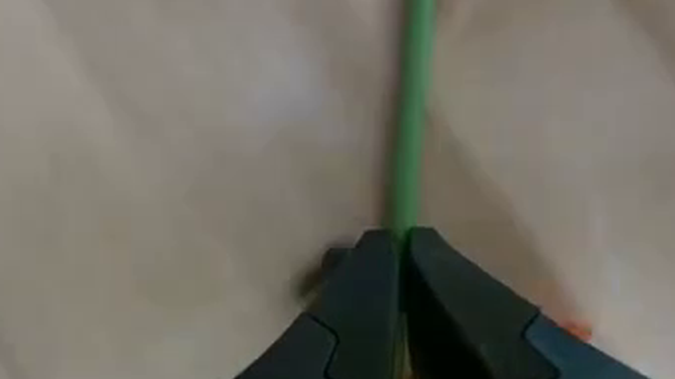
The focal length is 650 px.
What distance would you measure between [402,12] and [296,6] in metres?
0.017

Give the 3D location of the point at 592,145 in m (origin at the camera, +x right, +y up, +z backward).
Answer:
(0.041, 0.007, -0.102)

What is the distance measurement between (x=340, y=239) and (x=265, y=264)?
0.014m

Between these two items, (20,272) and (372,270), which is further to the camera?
(20,272)

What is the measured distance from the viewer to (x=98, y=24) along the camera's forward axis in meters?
0.110

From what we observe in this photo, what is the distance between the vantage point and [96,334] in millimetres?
121

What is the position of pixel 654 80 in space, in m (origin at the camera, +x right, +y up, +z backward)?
(0.050, 0.017, -0.099)

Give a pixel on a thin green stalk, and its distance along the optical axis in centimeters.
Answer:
(417, 22), 10.2 centimeters

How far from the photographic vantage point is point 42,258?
119 mm

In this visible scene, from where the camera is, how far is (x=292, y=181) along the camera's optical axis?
110mm

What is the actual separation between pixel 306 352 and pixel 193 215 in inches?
2.10

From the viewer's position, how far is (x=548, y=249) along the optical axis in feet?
0.350

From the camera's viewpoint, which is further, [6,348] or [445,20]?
[6,348]

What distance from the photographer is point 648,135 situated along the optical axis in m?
0.101

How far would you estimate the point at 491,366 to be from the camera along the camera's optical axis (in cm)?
6.4

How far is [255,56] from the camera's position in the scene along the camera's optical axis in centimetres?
10.7

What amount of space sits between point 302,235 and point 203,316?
2.4 centimetres

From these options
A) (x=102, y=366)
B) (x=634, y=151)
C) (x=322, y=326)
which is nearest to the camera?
(x=322, y=326)
